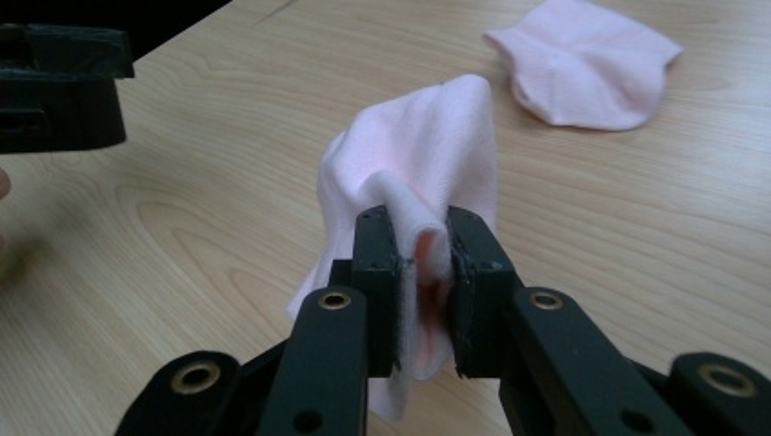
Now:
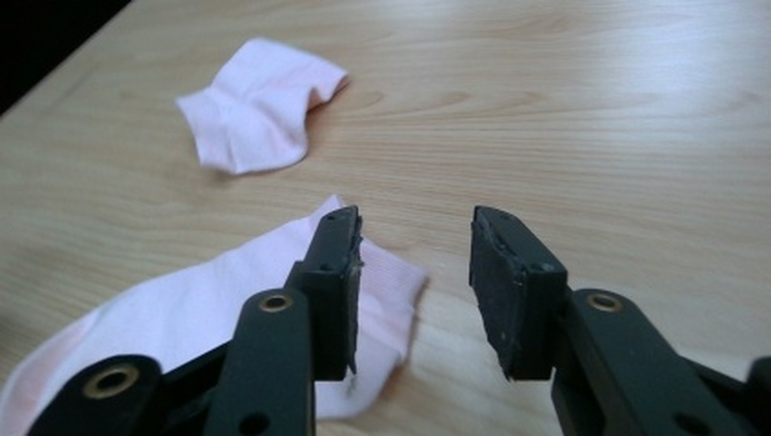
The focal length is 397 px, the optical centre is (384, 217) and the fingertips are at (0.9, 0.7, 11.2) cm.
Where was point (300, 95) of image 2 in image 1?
[657, 59]
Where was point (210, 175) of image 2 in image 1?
[511, 118]
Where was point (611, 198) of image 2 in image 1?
out of view
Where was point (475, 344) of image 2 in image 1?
out of view
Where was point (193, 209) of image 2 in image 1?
[499, 149]
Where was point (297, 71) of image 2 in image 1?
[625, 35]
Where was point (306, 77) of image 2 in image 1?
[636, 43]
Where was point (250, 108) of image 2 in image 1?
[577, 59]
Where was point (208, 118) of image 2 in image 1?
[534, 58]
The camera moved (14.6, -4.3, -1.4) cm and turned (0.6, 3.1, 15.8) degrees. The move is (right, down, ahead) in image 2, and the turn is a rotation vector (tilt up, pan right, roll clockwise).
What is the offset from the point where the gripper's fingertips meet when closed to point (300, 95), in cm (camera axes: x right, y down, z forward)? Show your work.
In image 1: (657, 59)
Lens distortion: small
Corrected for the turn = (657, 59) rotated by (-0.6, -3.1, -15.8) degrees = (575, 6)
Parallax in x = 575 - 300 = 275 px
Pixels from centre = 575 - 384 = 191 px
Depth = (focal length * move right - pixels from centre * move ahead) / parallax = (397 * 14.6 - 191 * (-1.4)) / 275 = (5796.2 - (-267.4)) / 275 = 6063.6 / 275 = 22.0 cm
Right of the camera = (x - centre x) * depth / focal length = (300 - 384) * 22.0 / 397 = -4.7 cm
Down from the camera = (y - centre y) * depth / focal length = (95 - 217) * 22.0 / 397 = -6.8 cm
From the fingertips = (right, down, depth) - fingertips = (-4.7, -6.8, 22.0) - (0.9, 0.7, 11.2) = (-5.6, -7.5, 10.8) cm
Between the fingers? no
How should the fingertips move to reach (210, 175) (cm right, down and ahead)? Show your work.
In image 1: (511, 118)
Lens distortion: small
Corrected for the turn = (511, 118) rotated by (-0.6, -3.1, -15.8) degrees = (457, 96)
Parallax in x = 457 - 210 = 247 px
Pixels from centre = 457 - 384 = 73 px
Depth = (focal length * move right - pixels from centre * move ahead) / parallax = (397 * 14.6 - 73 * (-1.4)) / 247 = (5796.2 - (-102.2)) / 247 = 5898.4 / 247 = 23.9 cm
Right of the camera = (x - centre x) * depth / focal length = (210 - 384) * 23.9 / 397 = -10.5 cm
Down from the camera = (y - centre y) * depth / focal length = (175 - 217) * 23.9 / 397 = -2.5 cm
From the fingertips = (right, down, depth) - fingertips = (-10.5, -2.5, 23.9) - (0.9, 0.7, 11.2) = (-11.4, -3.2, 12.7) cm
Between the fingers? no
